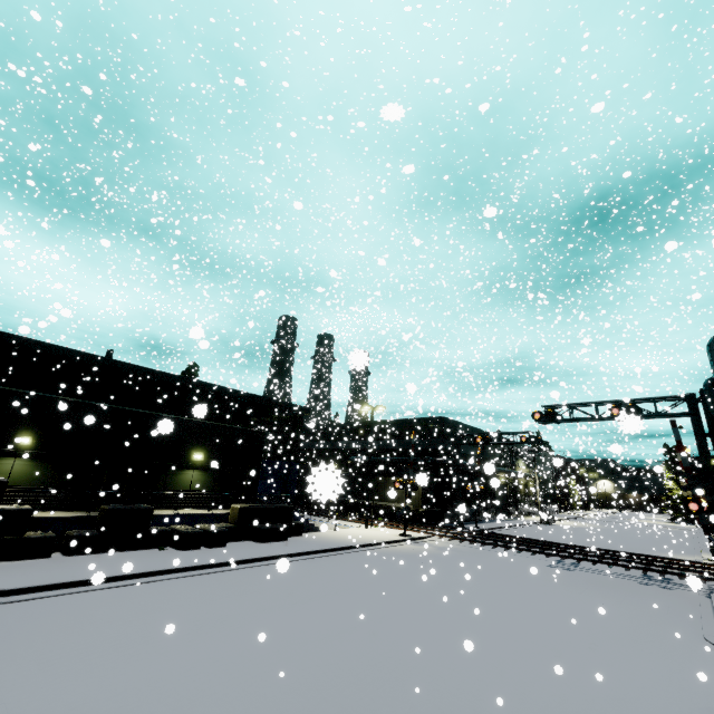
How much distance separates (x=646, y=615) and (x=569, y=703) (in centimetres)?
876

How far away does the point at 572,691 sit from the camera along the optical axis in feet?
24.7

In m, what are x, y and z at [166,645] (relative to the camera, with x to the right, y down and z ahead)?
(-4.41, 6.68, 8.27)

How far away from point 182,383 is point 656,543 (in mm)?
45668

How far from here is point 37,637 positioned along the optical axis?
8.23 metres

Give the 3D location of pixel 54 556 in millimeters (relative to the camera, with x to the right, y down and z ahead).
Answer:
(-12077, 7940, 14234)

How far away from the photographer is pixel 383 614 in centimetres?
1117

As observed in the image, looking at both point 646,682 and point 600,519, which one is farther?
point 600,519

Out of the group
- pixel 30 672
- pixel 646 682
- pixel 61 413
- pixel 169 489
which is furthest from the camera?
pixel 169 489

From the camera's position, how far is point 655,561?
2223 centimetres

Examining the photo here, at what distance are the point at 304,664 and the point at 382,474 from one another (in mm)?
35904

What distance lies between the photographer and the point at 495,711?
21.9 feet

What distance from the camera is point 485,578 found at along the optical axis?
16.5 meters

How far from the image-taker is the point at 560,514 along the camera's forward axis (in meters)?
65.4

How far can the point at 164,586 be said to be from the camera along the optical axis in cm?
1240

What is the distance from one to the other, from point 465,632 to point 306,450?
44.1 metres

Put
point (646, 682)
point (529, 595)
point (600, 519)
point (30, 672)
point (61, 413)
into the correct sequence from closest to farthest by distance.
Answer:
point (30, 672) < point (646, 682) < point (529, 595) < point (61, 413) < point (600, 519)

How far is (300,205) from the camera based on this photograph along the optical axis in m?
5.32

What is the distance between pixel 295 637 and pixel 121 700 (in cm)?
402

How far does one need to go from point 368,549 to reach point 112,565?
43.1ft

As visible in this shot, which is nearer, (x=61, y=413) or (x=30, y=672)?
(x=30, y=672)

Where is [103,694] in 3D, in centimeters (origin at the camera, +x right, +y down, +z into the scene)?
(-453, 603, 638)
